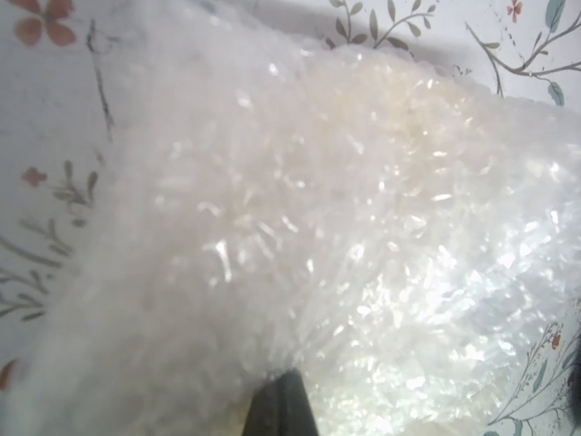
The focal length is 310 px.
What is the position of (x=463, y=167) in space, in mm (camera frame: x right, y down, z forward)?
(68, -19, 120)

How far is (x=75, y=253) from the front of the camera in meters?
0.075

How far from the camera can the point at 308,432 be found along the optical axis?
0.070 metres

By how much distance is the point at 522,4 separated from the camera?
130 mm

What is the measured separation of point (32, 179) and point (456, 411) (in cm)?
15.6

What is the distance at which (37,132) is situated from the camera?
67mm

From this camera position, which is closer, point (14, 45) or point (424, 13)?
point (14, 45)

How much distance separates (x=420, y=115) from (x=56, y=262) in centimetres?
11.8

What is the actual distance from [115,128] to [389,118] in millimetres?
83

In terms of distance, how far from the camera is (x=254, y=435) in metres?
0.071

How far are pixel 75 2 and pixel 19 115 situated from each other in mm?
26

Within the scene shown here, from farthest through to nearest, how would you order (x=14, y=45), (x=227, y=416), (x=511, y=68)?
(x=511, y=68) → (x=227, y=416) → (x=14, y=45)

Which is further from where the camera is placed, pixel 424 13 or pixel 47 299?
pixel 424 13

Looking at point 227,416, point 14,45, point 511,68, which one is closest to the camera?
point 14,45

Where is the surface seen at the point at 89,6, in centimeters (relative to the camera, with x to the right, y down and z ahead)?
(-4.4, -4.4, 6.7)

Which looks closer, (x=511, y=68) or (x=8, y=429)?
(x=8, y=429)

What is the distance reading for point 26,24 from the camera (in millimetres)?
63

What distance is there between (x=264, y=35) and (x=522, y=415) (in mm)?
280

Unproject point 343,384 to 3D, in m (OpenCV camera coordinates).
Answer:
(0.017, 0.051, 0.103)

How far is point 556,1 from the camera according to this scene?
0.460 feet

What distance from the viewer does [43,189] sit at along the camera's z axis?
0.229ft

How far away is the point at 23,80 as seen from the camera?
6.5cm
